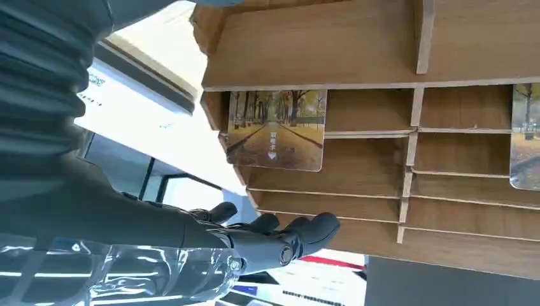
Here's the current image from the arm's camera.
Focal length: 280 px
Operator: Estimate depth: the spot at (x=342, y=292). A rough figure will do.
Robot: 629 cm
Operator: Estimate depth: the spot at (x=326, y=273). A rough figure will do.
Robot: 653 cm
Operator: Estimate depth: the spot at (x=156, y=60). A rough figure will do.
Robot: 26 cm
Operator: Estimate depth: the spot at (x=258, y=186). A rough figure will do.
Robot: 20 cm
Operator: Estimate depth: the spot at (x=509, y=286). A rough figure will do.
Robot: 25 cm
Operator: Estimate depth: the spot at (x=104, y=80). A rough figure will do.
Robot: 24 cm
